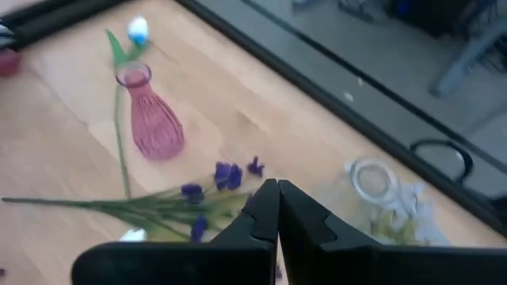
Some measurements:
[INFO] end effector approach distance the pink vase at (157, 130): 22 cm
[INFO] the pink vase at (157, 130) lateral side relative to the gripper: left
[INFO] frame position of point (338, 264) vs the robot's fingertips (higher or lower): lower
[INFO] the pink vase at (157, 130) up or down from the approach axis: down
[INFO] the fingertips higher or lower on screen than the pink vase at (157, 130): lower
